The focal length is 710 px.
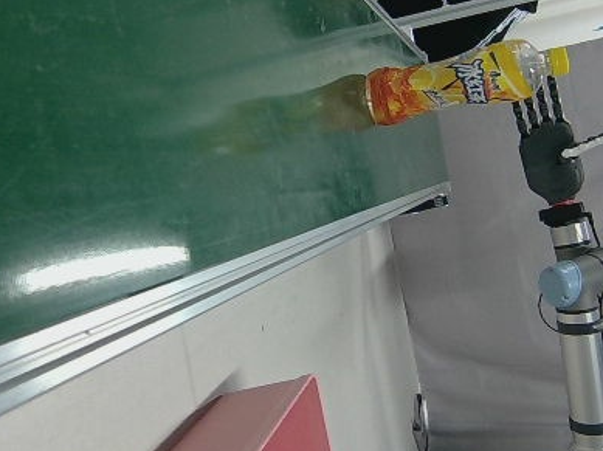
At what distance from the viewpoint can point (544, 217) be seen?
4.436 ft

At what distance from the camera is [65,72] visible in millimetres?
238

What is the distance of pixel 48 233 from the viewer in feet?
0.725

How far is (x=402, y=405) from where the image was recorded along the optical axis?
5.238ft

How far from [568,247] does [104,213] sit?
122.8cm

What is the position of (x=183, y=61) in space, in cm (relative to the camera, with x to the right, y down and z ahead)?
(-5.4, -7.6, 32.9)

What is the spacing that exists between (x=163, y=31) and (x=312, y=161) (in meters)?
0.217

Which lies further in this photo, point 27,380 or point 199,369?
point 199,369

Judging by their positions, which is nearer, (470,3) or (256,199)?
(256,199)

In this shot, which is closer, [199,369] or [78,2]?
[78,2]

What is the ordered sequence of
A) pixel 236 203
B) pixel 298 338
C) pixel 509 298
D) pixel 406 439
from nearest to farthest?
pixel 236 203 < pixel 298 338 < pixel 406 439 < pixel 509 298

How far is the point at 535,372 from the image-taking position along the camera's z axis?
67.82 inches

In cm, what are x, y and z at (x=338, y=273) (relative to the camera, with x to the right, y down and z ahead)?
(6.6, 8.4, 127.4)

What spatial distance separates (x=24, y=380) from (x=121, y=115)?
4.18 inches

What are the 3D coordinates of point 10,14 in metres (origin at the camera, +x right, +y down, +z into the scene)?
(-0.087, -0.063, 0.215)

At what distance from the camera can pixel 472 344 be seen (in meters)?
1.763

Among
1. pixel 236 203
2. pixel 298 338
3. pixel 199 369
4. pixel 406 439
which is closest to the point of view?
pixel 236 203

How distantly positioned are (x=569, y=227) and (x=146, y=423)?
95.4 cm

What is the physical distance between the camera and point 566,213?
1.324m

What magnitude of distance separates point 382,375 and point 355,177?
870 millimetres

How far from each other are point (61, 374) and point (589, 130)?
1599 mm

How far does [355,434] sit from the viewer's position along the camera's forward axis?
1.219m

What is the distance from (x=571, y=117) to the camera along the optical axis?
1.625 m
